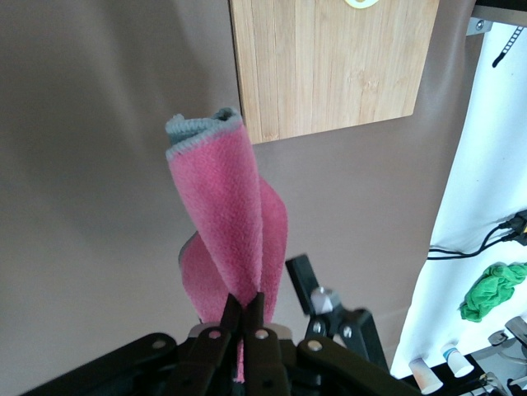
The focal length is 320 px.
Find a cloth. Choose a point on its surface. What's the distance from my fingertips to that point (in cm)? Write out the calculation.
Where the fingertips would meet: at (246, 322), depth ≈ 16.4 cm
Cloth: at (492, 289), depth ≈ 88.2 cm
Ahead = object depth − fingertip depth = 88.2 − 16.4 = 71.8 cm
Right of the fingertips ≈ 64.3 cm
Down from the fingertips ≈ 18.2 cm
Straight-line distance = √(ahead² + right² + down²) = √(71.8² + 64.3² + 18.2²) = 98.1 cm
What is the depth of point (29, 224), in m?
0.397
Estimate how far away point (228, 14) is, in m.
0.325
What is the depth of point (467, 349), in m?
1.202
